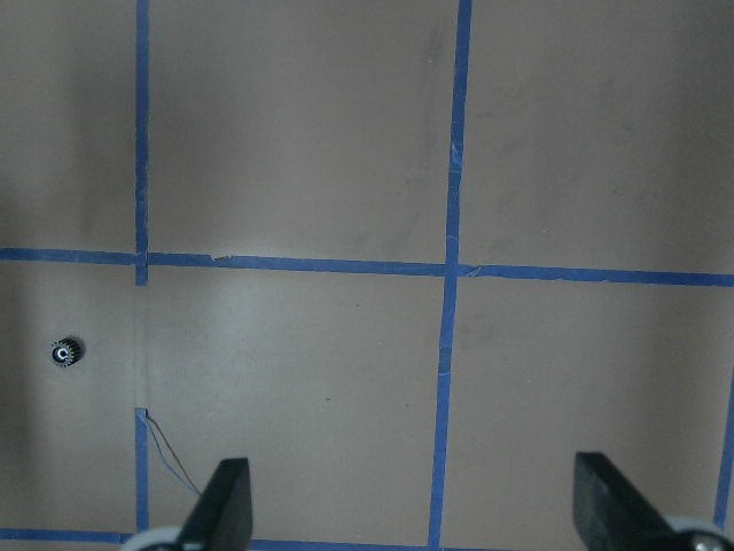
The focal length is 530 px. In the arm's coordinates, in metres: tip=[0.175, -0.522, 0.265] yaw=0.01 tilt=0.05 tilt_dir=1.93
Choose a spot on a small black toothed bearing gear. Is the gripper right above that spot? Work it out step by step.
Small black toothed bearing gear: pixel (67, 352)
Going straight down, the gripper lands at: (391, 332)
Error right in the image ≈ -0.262 m
Error up in the image ≈ -0.012 m
Image right, in the arm's axes = (cos(yaw), sin(yaw)) = (cos(0.01), sin(0.01)) = (1.000, 0.010)
Image up, in the arm's axes = (-sin(yaw), cos(yaw)) = (-0.010, 1.000)
Move = error right × image right + error up × image up = -0.262 × (1.000, 0.010) + (-0.012) × (-0.010, 1.000) = (-0.262, -0.015) m
Goal = tip + move = (0.175, -0.522) + (-0.262, -0.015) = (-0.087, -0.537) m
Distance to move = √((-0.262)² + (-0.015)²) = 0.262 m
Lined up (within 0.02 m)? 0.262 ≥ 0.02, so no
